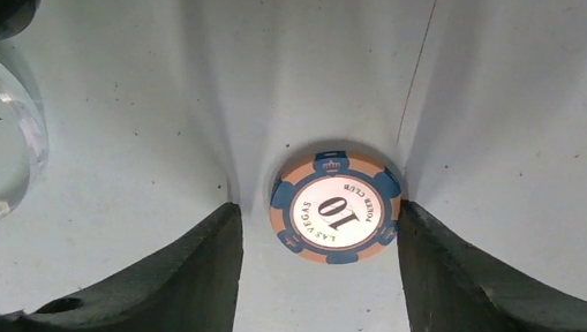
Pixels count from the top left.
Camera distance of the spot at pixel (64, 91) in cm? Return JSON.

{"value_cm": 13.5}

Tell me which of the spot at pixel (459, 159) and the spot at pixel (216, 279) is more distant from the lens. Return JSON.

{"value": "spot at pixel (459, 159)"}

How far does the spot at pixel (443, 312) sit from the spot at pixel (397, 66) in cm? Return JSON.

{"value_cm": 6.3}

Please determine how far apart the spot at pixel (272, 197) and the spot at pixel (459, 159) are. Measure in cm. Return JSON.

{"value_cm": 5.5}

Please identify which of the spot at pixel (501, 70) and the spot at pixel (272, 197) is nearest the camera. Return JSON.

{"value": "spot at pixel (501, 70)"}

